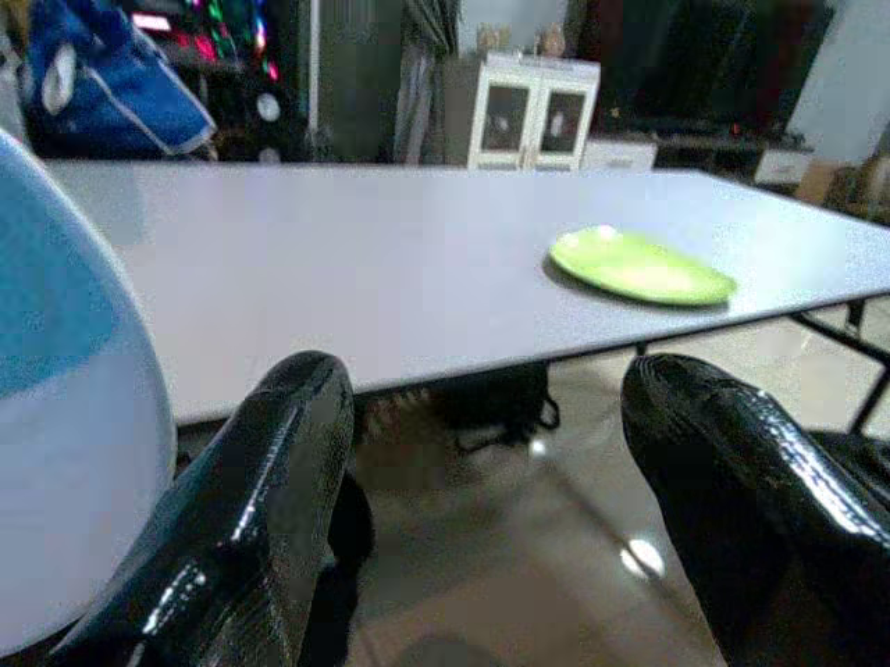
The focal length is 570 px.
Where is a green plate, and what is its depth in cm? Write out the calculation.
Position in the image: (641, 266)
Edges: (555, 243), (734, 294)
Size in the image = √((734 − 555)² + (294 − 243)²) = 186 px
Physical size ≈ 20.1 cm
Distance from the camera = focal length × physical size / size in the image = 570 × 20.1 / 186 = 61.6 cm
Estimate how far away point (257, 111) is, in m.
1.198
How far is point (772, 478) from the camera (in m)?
0.062
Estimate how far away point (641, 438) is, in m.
0.095
